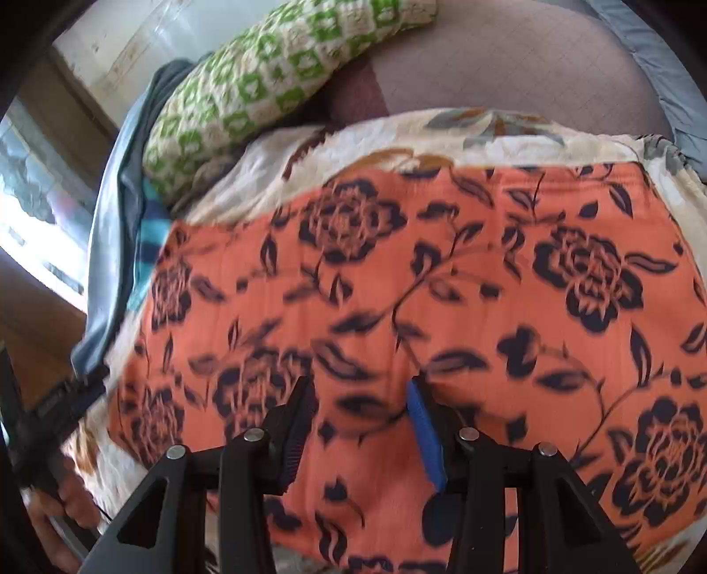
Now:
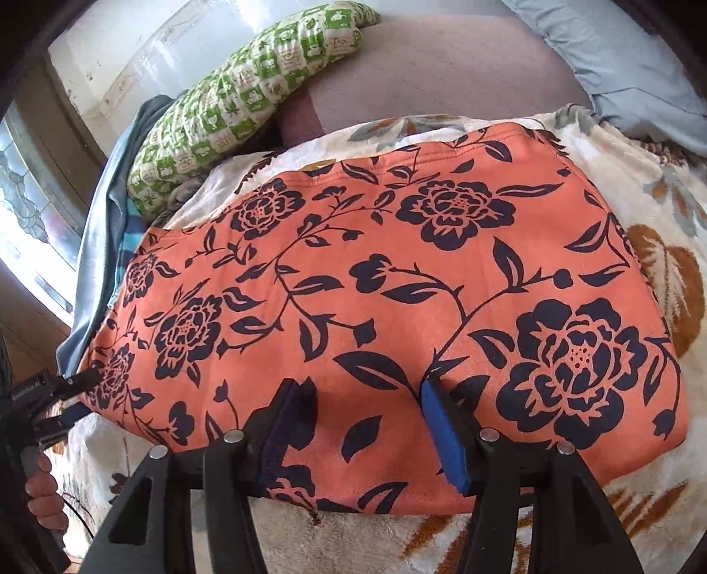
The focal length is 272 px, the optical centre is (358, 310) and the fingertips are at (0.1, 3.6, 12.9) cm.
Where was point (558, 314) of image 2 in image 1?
[667, 413]
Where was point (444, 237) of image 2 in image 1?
[590, 316]
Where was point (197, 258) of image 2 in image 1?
[255, 280]
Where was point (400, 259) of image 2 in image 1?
[549, 337]
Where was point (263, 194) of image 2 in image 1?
[341, 195]
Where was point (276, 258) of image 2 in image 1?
[392, 310]
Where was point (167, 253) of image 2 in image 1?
[204, 261]
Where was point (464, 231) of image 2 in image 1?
[606, 311]
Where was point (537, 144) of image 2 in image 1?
[652, 198]
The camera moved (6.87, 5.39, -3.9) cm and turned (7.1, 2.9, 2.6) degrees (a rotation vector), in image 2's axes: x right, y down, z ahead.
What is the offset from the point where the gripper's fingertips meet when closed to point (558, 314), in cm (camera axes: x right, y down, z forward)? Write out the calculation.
In image 1: (667, 413)
Lens distortion: too large to triangulate
Depth ~ 10.5 cm
Right of the camera ~ 9.6 cm
Down from the camera ~ 0.2 cm
Offset = (right, down, depth) - fingertips = (9.6, 0.2, 10.5) - (0.1, 3.6, 12.9) = (9.5, -3.4, -2.4) cm
Between the fingers? no
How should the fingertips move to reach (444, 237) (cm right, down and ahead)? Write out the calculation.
In image 1: (590, 316)
Lens distortion: too large to triangulate
Depth ~ 15.0 cm
Right of the camera ~ 5.1 cm
Down from the camera ~ -4.3 cm
Offset = (right, down, depth) - fingertips = (5.1, -4.3, 15.0) - (0.1, 3.6, 12.9) = (5.0, -7.9, 2.1) cm
Between the fingers? no
